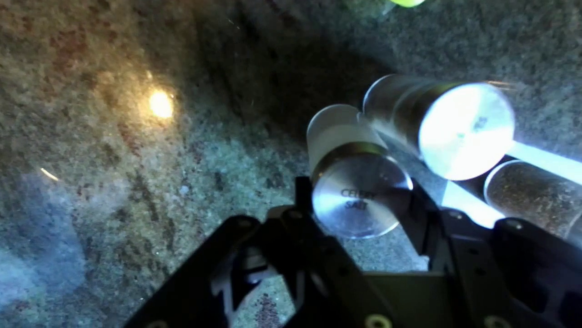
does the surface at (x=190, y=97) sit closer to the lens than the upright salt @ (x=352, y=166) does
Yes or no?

no

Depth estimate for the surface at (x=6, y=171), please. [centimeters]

22.7 cm

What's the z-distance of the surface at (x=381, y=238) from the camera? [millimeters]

269 mm

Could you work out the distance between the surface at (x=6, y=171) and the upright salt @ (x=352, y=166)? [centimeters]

23.6 cm

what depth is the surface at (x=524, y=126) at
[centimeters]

25.7 cm

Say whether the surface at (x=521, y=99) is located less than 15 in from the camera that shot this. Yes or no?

yes

